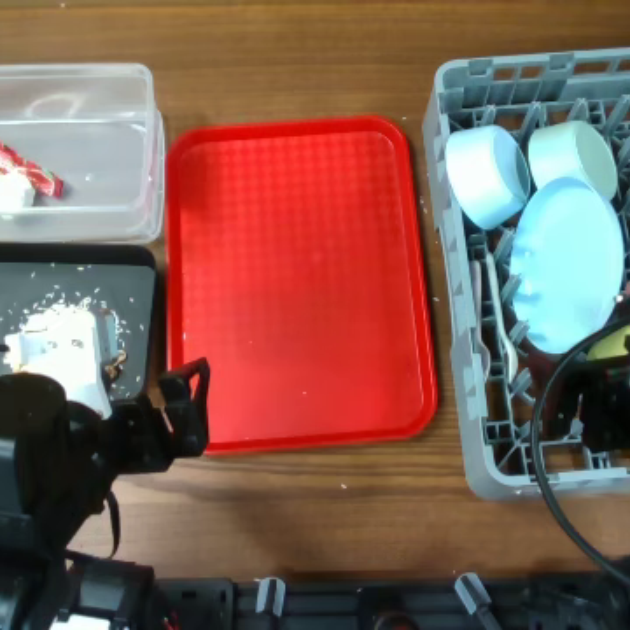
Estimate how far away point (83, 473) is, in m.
0.539
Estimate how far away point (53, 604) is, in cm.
47.6
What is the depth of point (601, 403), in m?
0.584
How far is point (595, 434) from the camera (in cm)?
59.5
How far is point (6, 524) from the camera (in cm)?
47.4
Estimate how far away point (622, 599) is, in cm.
69.7
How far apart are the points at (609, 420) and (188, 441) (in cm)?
31.6
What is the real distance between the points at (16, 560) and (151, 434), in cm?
14.0
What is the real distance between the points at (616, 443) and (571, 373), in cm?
6.9
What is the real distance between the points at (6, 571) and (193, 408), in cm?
18.0
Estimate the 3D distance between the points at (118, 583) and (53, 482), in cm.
23.9
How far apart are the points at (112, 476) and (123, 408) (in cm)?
4.9
